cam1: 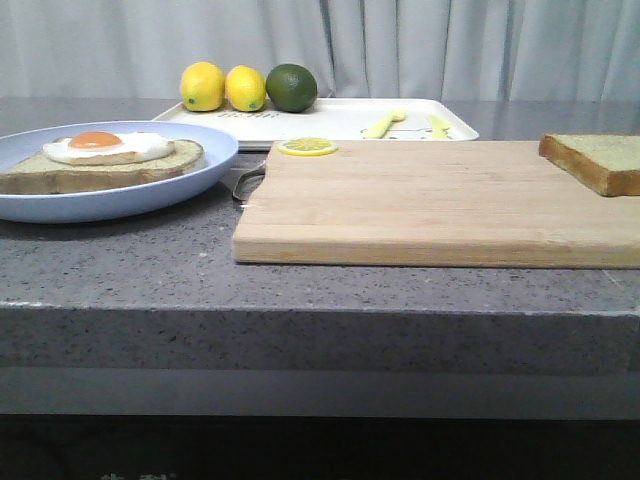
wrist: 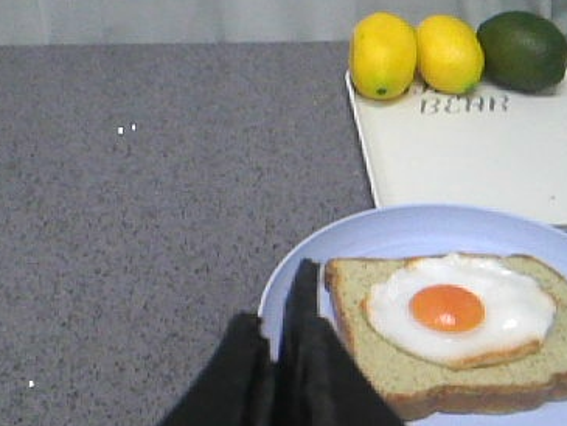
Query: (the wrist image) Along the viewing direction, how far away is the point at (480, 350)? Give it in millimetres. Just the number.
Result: 404
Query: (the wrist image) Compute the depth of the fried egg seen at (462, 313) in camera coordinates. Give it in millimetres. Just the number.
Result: 419
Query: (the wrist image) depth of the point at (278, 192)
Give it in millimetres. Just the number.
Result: 577
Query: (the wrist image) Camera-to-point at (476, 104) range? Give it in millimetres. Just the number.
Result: 678
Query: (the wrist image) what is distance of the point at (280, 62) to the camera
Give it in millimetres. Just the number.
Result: 762
